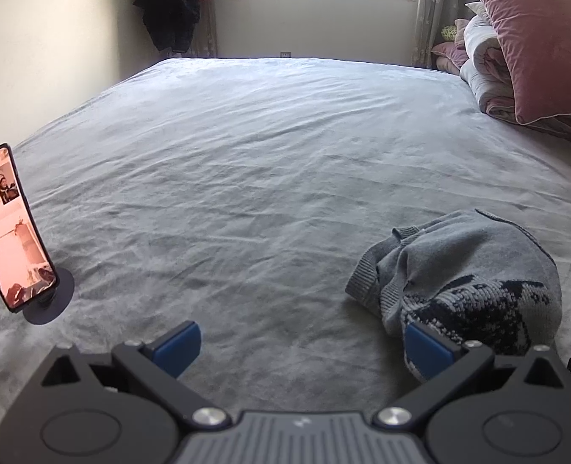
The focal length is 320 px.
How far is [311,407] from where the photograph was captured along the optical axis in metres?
0.210

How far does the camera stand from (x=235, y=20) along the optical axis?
225.7 cm

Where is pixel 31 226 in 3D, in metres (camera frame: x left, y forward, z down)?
(0.282, 0.269, -0.011)

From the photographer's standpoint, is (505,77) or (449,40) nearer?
(505,77)

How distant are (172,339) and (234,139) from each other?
0.523 m

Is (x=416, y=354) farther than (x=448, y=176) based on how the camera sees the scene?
No

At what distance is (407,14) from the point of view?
5.927 ft

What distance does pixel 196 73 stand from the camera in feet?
3.897

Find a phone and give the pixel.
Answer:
(6, 226)

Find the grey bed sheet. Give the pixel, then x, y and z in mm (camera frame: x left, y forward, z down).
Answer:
[263, 154], at (38, 531, -131)

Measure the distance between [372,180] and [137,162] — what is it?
1.374 feet

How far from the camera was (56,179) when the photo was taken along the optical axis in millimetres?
542

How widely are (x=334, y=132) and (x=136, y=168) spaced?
14.92 inches

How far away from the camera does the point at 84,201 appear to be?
1.502 ft

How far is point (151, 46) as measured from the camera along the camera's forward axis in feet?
6.194

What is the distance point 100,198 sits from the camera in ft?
1.522

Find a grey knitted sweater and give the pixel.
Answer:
[466, 277]

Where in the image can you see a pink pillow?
[551, 44]

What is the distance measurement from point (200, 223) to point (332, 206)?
16.9 centimetres

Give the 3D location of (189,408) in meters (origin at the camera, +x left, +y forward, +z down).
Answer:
(0.022, 0.062, 0.040)

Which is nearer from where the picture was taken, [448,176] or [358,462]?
[358,462]
